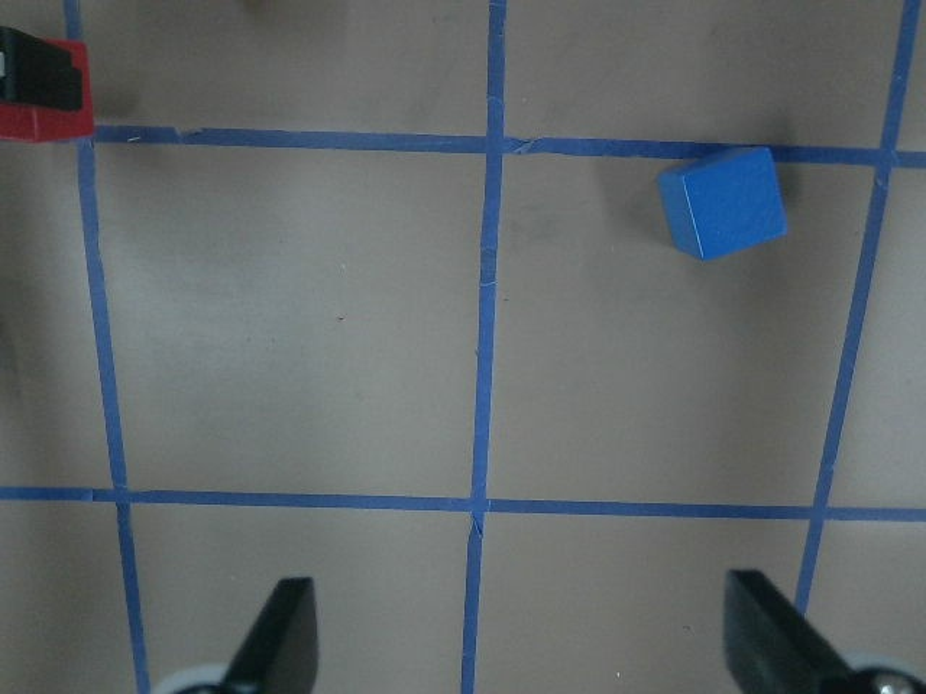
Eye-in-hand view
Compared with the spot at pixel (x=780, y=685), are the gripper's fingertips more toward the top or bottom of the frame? top
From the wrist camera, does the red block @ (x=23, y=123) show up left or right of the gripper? left
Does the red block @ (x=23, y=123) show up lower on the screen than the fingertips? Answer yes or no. no
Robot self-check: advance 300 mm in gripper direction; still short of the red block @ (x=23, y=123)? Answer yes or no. no
